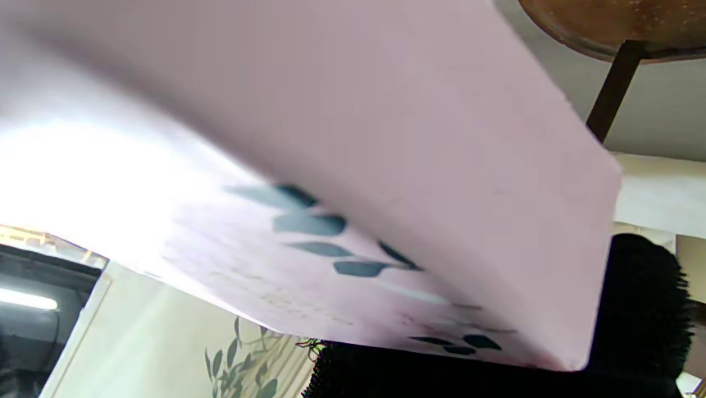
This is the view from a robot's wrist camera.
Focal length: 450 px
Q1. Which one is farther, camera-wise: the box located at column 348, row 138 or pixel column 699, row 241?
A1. Pixel column 699, row 241.

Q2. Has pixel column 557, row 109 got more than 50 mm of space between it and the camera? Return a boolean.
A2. True

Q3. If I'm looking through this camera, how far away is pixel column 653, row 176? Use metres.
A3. 0.427 m.

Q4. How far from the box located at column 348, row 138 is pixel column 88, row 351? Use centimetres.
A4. 111.4 cm.

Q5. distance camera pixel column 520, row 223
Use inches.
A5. 2.9 in.

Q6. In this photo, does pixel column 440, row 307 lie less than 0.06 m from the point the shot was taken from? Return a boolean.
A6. False

